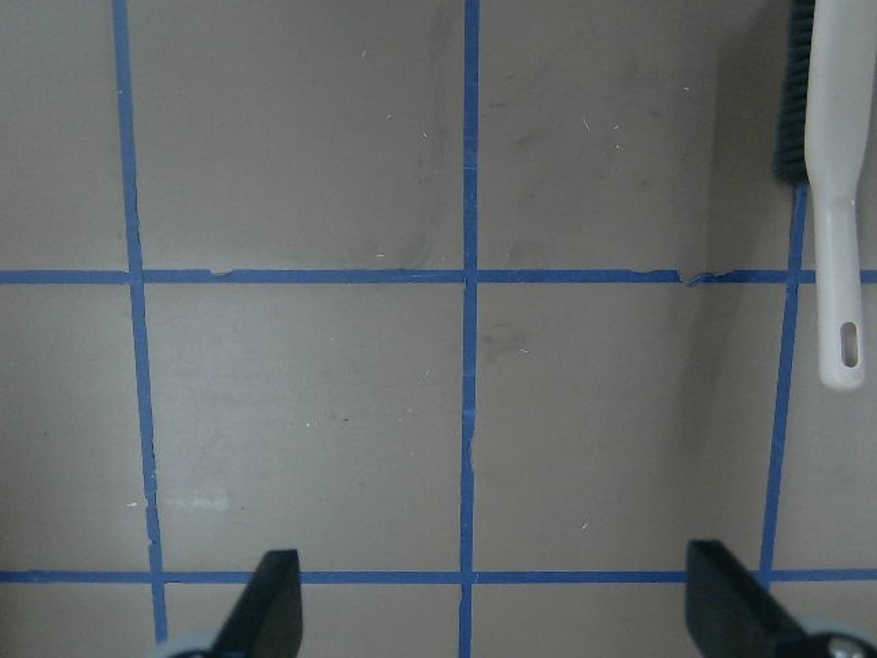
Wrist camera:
In camera coordinates, the brush handle located at (844,23) has a depth of 39 centimetres.
Compared with the jaws, the brush handle located at (844,23) is off to the right.
